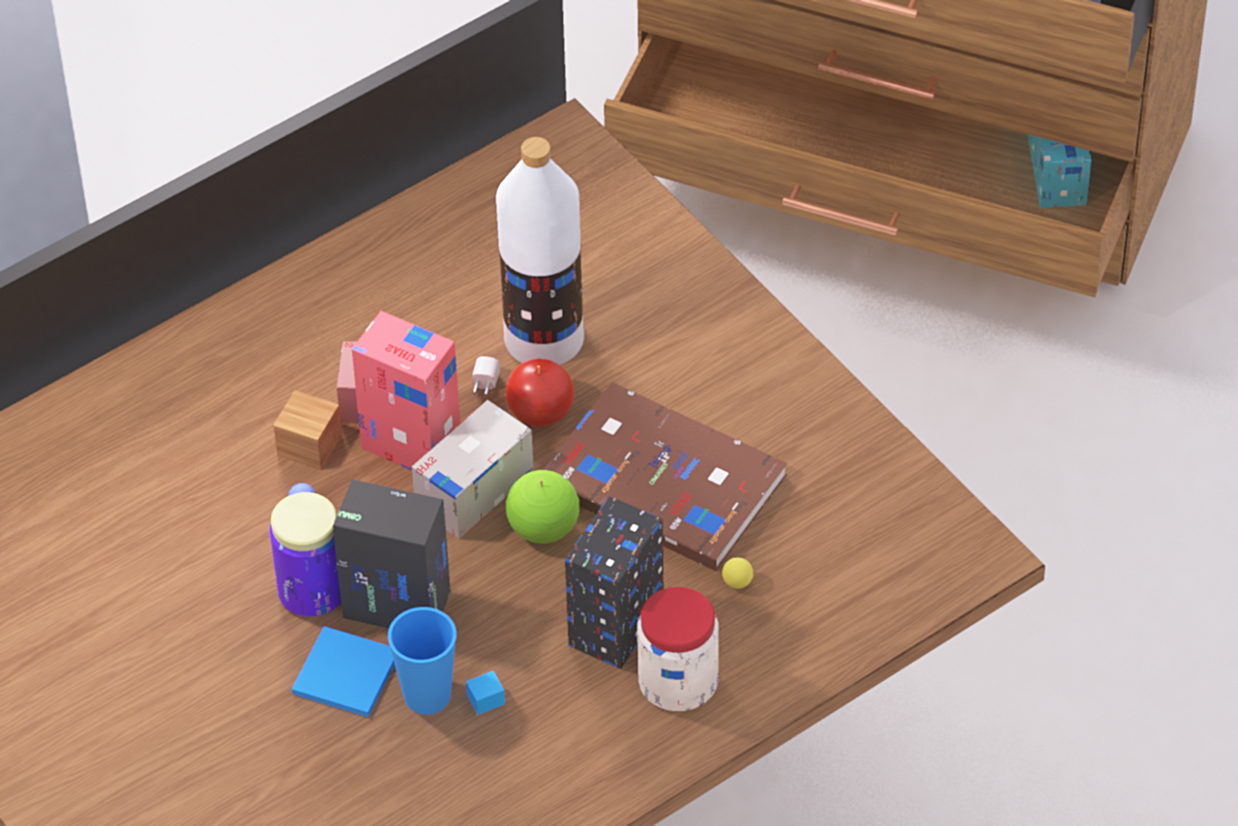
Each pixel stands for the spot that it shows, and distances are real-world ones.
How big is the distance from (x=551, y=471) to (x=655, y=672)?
32.0cm

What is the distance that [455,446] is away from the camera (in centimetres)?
455.2

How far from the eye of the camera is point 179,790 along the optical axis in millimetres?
4370

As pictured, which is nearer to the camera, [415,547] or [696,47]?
[415,547]

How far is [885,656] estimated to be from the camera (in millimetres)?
4462

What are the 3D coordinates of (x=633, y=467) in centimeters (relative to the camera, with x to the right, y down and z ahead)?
(1.5, 5.9, 459.9)

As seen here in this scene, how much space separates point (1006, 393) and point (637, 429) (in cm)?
119.7

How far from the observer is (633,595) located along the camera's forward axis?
4397mm

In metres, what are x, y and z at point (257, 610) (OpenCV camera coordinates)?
(-0.381, 0.209, 4.512)

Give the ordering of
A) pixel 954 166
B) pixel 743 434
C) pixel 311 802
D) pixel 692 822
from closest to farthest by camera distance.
1. pixel 311 802
2. pixel 743 434
3. pixel 692 822
4. pixel 954 166

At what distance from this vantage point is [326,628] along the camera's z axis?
448.4 centimetres

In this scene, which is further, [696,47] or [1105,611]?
[696,47]

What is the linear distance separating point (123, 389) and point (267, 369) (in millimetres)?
160

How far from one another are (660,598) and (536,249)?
0.431 metres

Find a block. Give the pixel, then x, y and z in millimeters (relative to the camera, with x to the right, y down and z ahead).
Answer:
[486,693], at (-137, 289, 4410)

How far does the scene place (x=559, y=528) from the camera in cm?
452.1

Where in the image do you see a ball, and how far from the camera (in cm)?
(737, 573), 449.7 cm

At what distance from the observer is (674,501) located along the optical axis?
4569 millimetres

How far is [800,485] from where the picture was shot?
4.606 m
